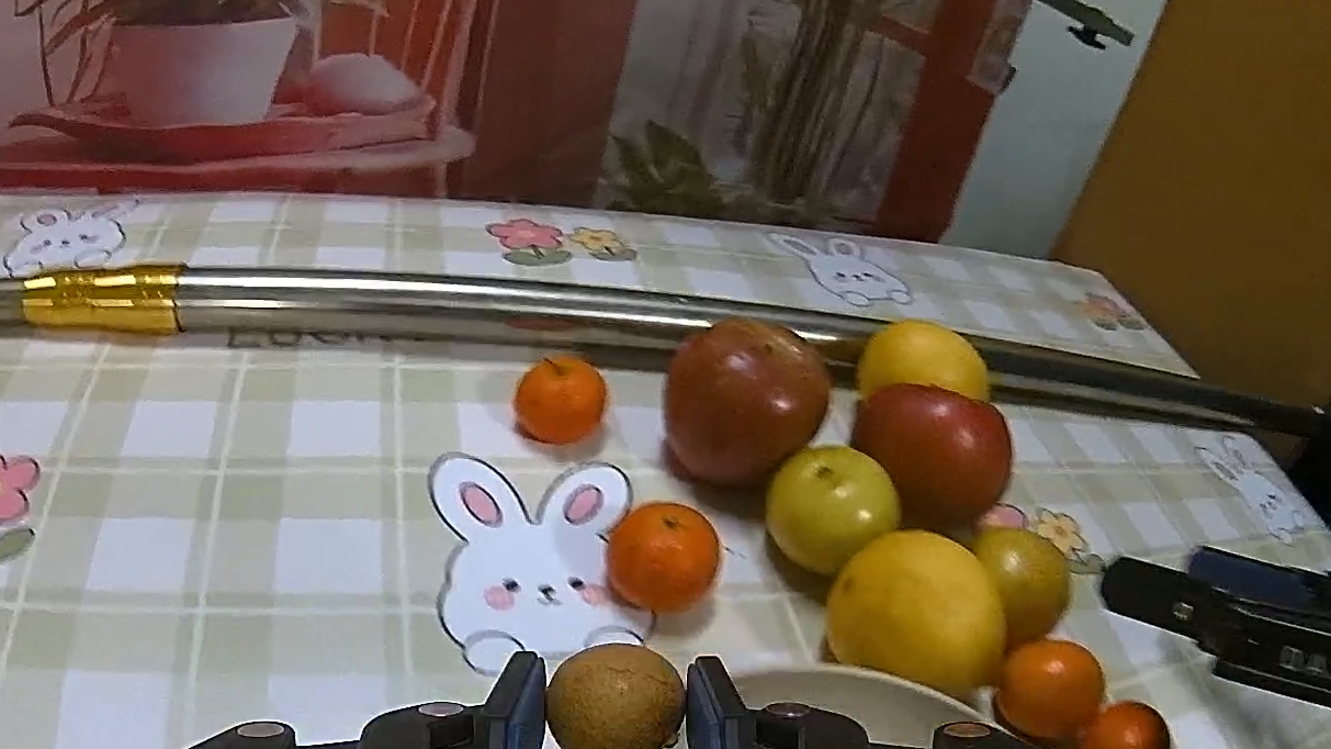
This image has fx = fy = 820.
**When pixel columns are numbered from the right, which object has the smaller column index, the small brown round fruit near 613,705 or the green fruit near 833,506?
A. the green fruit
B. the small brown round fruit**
A

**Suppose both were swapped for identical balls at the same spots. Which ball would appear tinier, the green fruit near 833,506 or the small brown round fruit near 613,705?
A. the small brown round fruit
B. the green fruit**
B

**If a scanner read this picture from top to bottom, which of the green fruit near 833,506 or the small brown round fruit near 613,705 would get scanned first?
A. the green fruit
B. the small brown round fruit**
A

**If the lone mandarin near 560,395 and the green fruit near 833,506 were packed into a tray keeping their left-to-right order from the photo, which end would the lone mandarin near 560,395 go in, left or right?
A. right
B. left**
B

